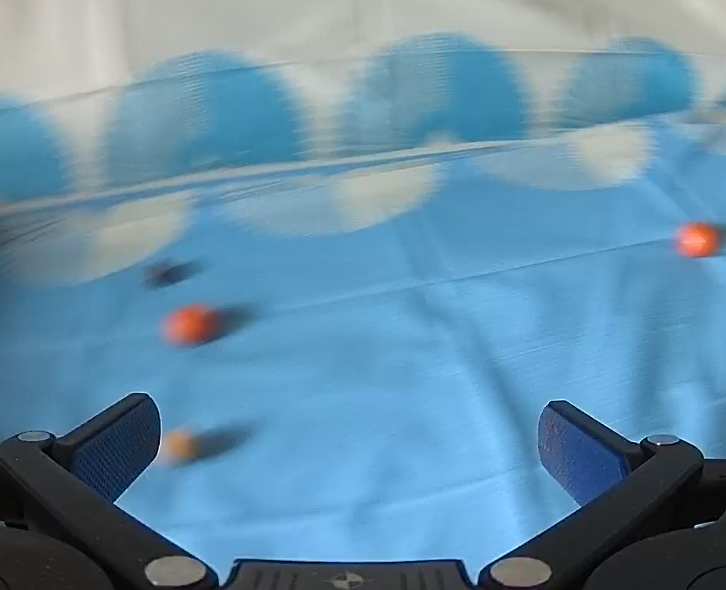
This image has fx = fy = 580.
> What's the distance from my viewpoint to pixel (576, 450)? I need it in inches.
4.4 in
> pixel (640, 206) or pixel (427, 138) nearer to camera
pixel (640, 206)
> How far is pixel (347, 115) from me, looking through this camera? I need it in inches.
27.5 in
